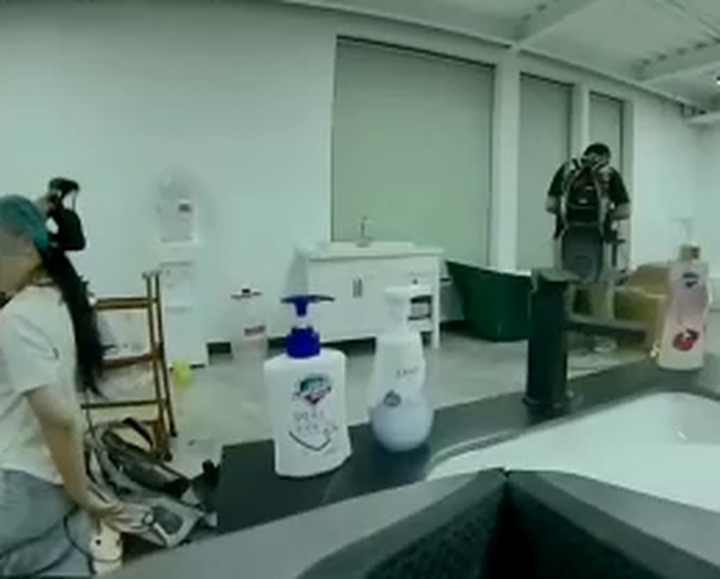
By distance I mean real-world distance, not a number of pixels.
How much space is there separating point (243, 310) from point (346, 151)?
1.519 m

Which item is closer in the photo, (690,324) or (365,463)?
(365,463)

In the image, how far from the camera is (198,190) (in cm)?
322.6

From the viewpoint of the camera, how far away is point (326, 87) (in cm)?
334.4

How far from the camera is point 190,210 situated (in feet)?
10.165

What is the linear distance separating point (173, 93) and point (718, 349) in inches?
189.03

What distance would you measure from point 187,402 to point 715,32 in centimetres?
480.6

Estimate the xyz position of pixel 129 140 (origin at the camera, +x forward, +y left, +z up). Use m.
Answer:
(3.056, 1.753, 1.052)

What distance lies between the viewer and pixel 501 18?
328.7 cm

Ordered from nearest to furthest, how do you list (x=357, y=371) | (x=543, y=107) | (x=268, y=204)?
1. (x=357, y=371)
2. (x=268, y=204)
3. (x=543, y=107)

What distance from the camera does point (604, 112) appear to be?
13.375 feet

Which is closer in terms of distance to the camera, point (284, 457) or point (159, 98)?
point (284, 457)

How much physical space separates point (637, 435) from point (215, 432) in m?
2.074

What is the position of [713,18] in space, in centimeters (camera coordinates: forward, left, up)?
(234.2, -285.5, 241.4)

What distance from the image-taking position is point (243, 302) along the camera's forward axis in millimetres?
3245

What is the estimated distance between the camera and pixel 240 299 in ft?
10.604

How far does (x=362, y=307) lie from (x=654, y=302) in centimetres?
224.0

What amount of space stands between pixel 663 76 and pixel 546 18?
173.4 cm

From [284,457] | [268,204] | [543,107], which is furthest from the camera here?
[543,107]

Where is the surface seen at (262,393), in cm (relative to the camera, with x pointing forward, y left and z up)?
(262.4, 59.9, -62.3)

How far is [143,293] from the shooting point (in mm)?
3194

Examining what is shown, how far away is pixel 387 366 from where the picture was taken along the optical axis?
41.6 centimetres

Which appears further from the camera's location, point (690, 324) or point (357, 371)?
point (357, 371)
